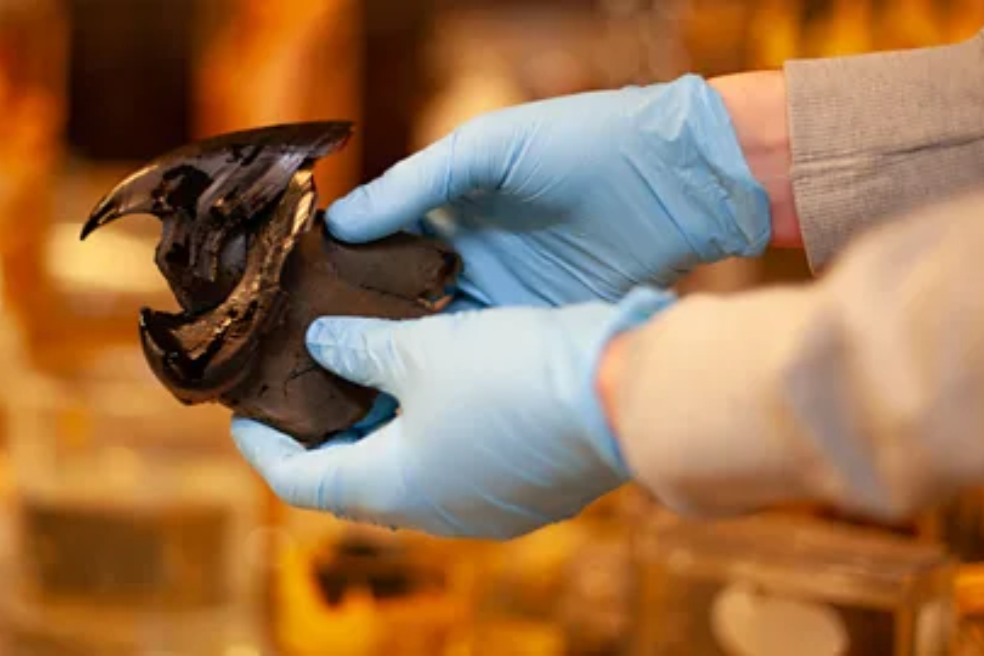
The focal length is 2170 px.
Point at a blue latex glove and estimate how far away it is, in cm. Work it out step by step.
Pixel: (577, 198)
Edges: (329, 217), (756, 183)
Span in the image = √((756 - 329)² + (217 - 183)²) = 428 px
Physical span ≈ 16.7 cm
Distance from the camera = focal length · physical span / span in the image = 2170 · 16.7 / 428 = 84.7 cm
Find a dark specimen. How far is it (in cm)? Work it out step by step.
Pixel: (266, 278)
Edges: (178, 151), (363, 414)
Span in the image = √((363 - 178)² + (414 - 151)²) = 322 px
Physical span ≈ 11.7 cm
Distance from the camera = focal length · physical span / span in the image = 2170 · 11.7 / 322 = 78.8 cm
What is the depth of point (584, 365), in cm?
71.8
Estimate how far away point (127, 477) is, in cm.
112.5
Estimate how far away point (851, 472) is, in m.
0.651
